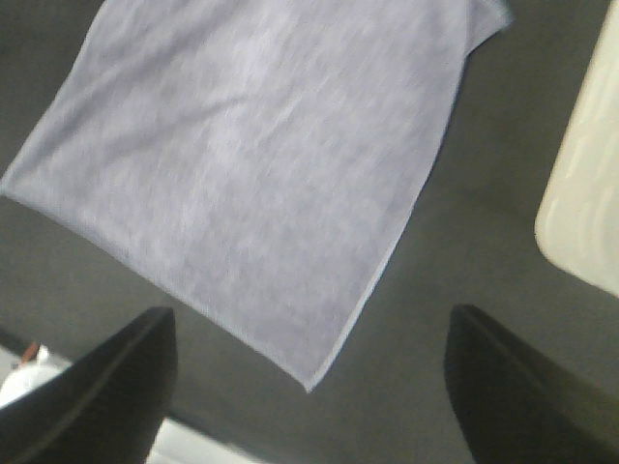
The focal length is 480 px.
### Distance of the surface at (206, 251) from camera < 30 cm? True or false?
False

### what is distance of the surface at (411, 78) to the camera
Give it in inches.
From where the picture was taken, the surface at (411, 78) is about 15.5 in away.

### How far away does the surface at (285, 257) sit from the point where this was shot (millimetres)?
The surface at (285, 257) appears at a camera distance of 407 mm.

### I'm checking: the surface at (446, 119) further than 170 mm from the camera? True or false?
True

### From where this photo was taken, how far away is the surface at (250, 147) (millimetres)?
The z-distance from the camera to the surface at (250, 147) is 411 mm.

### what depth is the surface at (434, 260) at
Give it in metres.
In camera coordinates, the surface at (434, 260) has a depth of 0.391 m.

